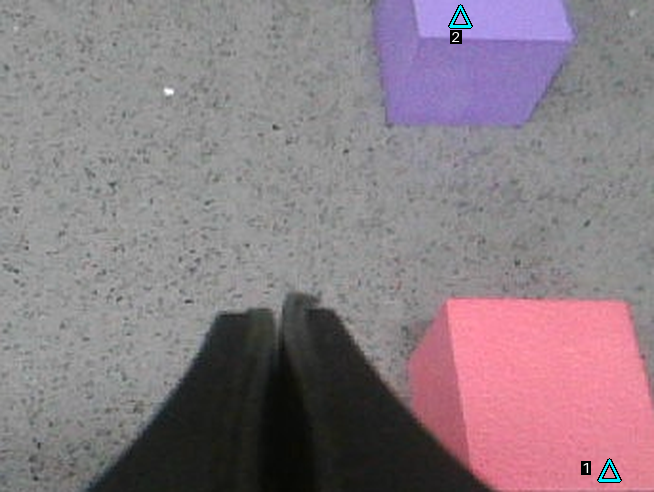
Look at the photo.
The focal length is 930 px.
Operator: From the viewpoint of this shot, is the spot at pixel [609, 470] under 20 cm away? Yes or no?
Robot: No
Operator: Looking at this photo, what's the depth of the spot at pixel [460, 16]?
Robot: 35.8 cm
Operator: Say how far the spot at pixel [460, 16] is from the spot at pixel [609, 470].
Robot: 17.2 cm
